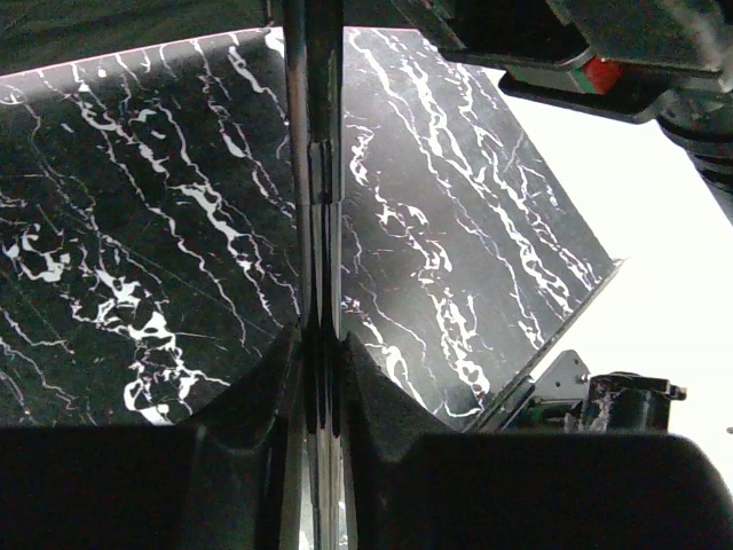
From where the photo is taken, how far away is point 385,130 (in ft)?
1.718

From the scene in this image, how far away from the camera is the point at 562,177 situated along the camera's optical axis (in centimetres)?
63.4

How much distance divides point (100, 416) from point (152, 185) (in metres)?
0.185

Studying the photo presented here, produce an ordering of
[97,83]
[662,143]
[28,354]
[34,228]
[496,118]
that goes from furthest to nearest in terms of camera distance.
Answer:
[496,118]
[662,143]
[97,83]
[34,228]
[28,354]

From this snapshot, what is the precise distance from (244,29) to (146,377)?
342 millimetres

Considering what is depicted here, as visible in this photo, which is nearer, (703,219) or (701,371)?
(703,219)

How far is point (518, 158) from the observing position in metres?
0.608

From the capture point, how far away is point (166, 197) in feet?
1.308

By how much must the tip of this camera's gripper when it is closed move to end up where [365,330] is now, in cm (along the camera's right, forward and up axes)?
(1.2, 30.6, -3.2)

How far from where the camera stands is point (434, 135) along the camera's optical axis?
0.554 metres

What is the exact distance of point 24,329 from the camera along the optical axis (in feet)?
1.077

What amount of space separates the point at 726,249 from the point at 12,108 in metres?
0.721

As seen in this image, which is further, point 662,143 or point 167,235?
point 662,143

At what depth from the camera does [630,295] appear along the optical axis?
2.101 feet

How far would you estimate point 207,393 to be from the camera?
37.6cm

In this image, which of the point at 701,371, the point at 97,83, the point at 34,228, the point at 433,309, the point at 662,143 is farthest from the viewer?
the point at 701,371

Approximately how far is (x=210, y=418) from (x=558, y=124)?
0.624 meters

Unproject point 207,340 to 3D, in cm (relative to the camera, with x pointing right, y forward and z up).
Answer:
(-12.7, 38.6, -5.2)

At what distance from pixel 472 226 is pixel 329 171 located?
46.7 centimetres

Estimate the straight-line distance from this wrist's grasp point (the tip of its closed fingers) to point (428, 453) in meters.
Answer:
0.117

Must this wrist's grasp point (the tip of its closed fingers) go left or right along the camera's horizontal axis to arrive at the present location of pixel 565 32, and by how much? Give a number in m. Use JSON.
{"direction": "right", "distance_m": 0.054}

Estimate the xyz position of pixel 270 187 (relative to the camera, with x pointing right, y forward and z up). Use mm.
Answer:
(-87, 445, 79)

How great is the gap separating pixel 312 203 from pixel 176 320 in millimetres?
315

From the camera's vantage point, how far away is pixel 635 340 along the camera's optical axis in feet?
2.041

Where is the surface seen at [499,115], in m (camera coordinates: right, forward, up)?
(0.160, 0.612, 0.193)

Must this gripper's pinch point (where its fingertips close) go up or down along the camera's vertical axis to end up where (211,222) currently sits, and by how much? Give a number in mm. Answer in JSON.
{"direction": "up", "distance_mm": 63}
